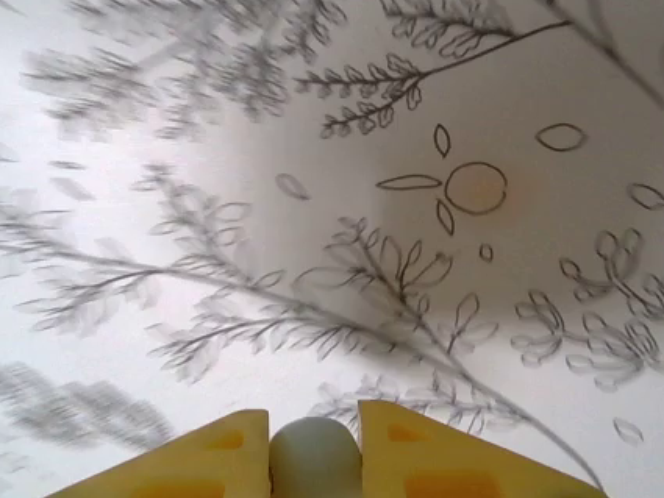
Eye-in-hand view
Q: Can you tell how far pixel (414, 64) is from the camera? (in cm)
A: 8.2 cm or so.
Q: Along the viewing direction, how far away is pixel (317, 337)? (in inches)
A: About 4.4 in from the camera.
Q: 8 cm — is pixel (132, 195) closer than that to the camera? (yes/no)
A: no
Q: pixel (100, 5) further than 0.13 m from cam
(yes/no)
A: no
